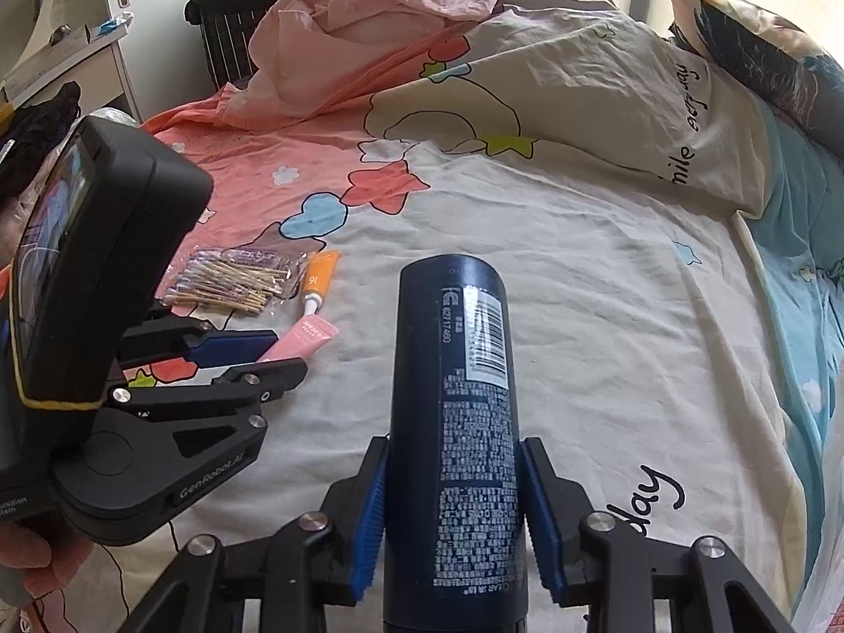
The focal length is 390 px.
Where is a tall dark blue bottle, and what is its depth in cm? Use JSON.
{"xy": [455, 577], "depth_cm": 8.1}
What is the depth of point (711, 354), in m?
0.221
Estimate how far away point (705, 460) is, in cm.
18.5
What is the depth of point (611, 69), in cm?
28.6
